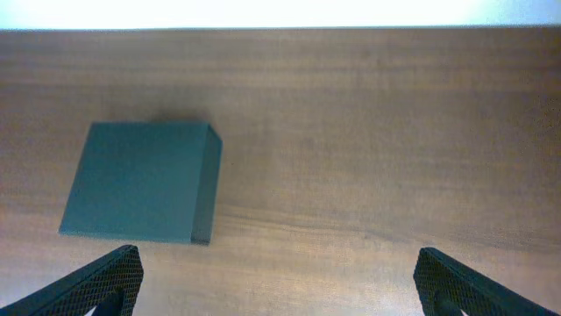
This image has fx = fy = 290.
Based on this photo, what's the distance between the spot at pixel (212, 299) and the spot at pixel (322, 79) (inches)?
Around 16.9 in, point to point.
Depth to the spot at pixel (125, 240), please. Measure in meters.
Estimated at 0.480 m.
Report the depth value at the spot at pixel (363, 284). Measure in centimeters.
Depth: 42.3 cm.
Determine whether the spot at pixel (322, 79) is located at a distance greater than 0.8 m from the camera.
No
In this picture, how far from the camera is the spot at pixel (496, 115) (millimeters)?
The spot at pixel (496, 115) sits about 492 mm away.
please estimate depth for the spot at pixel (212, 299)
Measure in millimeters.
437 mm or so.
